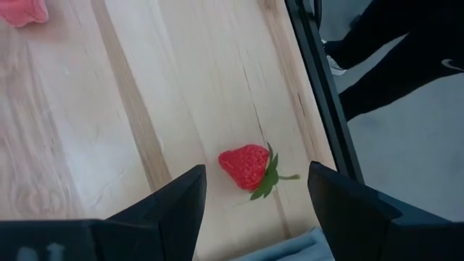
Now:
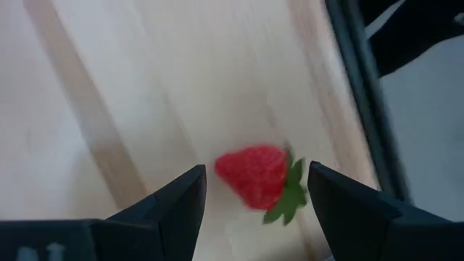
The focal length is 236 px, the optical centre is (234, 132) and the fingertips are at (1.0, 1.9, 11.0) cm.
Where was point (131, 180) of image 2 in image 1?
[161, 169]
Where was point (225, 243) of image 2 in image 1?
[224, 220]
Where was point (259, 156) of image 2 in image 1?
[250, 152]
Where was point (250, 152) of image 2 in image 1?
[243, 150]
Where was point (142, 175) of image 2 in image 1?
[168, 165]
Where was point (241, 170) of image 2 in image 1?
[236, 163]
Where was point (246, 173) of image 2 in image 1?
[240, 164]
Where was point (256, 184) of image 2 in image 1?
[246, 171]
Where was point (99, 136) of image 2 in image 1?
[142, 133]
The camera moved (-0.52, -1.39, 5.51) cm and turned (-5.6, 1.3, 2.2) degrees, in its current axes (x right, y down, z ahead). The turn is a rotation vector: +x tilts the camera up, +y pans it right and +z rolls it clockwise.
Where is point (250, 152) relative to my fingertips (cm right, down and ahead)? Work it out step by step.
In image 1: (243, 150)
Lens distortion: small
Without the rotation = (243, 150) rotated by (5.6, -1.3, -2.2) degrees = (238, 127)
Parallax in y = 127 − 152 = -25 px
Pixels from centre = 127 − 132 = -5 px
Depth = (focal length × move down − pixels from centre × move ahead) ÷ parallax = (236 × (-1.39) − (-5) × 5.51) ÷ (-25) = (-328.04 − (-27.55)) ÷ (-25) = -300.49 ÷ (-25) = 12.0 cm
Right of the camera = (x − centre x) × depth ÷ focal length = (250 − 234) × 12.0 ÷ 236 = 0.8 cm
Down from the camera = (y − centre y) × depth ÷ focal length = (152 − 132) × 12.0 ÷ 236 = 1.0 cm
From the fingertips = (right, down, depth) − fingertips = (0.8, 1.0, 12.0) − (1.0, 1.9, 11.0) = (-0.2, -0.9, 1.0) cm
If I closed now, would that point be between the fingertips? maybe
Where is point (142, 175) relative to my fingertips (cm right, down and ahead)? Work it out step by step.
In image 1: (168, 165)
Lens distortion: small
Without the rotation = (168, 165) rotated by (5.6, -1.3, -2.2) degrees = (164, 144)
Parallax in y = 144 − 175 = -31 px
Pixels from centre = 144 − 132 = 12 px
Depth = (focal length × move down − pixels from centre × move ahead) ÷ parallax = (236 × (-1.39) − 12 × 5.51) ÷ (-31) = (-328.04 − 66.12) ÷ (-31) = -394.16 ÷ (-31) = 12.7 cm
Right of the camera = (x − centre x) × depth ÷ focal length = (142 − 234) × 12.7 ÷ 236 = -5.0 cm
Down from the camera = (y − centre y) × depth ÷ focal length = (175 − 132) × 12.7 ÷ 236 = 2.3 cm
From the fingertips = (right, down, depth) − fingertips = (-5.0, 2.3, 12.7) − (1.0, 1.9, 11.0) = (-6.0, 0.4, 1.7) cm
If I closed now, would that point be between the fingertips? no
